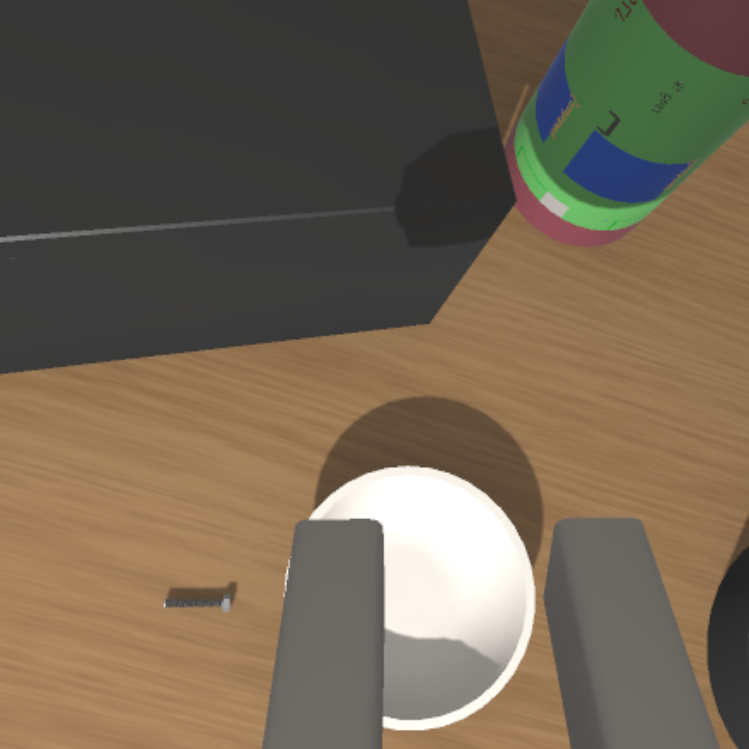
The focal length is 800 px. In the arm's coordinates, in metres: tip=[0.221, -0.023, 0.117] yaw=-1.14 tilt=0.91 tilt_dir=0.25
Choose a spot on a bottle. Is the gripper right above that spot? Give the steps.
Bottle: at (652, 103)
Spot straight below the gripper: (338, 589)
Error right in the image ≈ 0.082 m
Error up in the image ≈ 0.141 m
Image right, in the arm's axes = (cos(yaw), sin(yaw)) = (cos(-1.14), sin(-1.14)) = (0.418, -0.909)
Image up, in the arm's axes = (-sin(yaw), cos(yaw)) = (0.909, 0.418)
Move = error right × image right + error up × image up = 0.082 × (0.418, -0.909) + 0.141 × (0.909, 0.418) = (0.162, -0.016) m
Target = tip + move = (0.221, -0.023) + (0.162, -0.016) = (0.383, -0.039) m
Length of the move = √(0.162² + (-0.016)²) = 0.163 m
Lined up (within 0.02 m)? 0.163 ≥ 0.02, so no
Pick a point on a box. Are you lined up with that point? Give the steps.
Box: at (156, 176)
Spot straight below the gripper: (338, 589)
Error right in the image ≈ -0.058 m
Error up in the image ≈ 0.094 m
Image right, in the arm's axes = (cos(yaw), sin(yaw)) = (cos(-1.14), sin(-1.14)) = (0.418, -0.909)
Image up, in the arm's axes = (-sin(yaw), cos(yaw)) = (0.909, 0.418)
Move = error right × image right + error up × image up = -0.058 × (0.418, -0.909) + 0.094 × (0.909, 0.418) = (0.061, 0.092) m
Target = tip + move = (0.221, -0.023) + (0.061, 0.092) = (0.282, 0.069) m
Length of the move = √(0.061² + 0.092²) = 0.110 m
Lined up (within 0.02 m)? 0.110 ≥ 0.02, so no
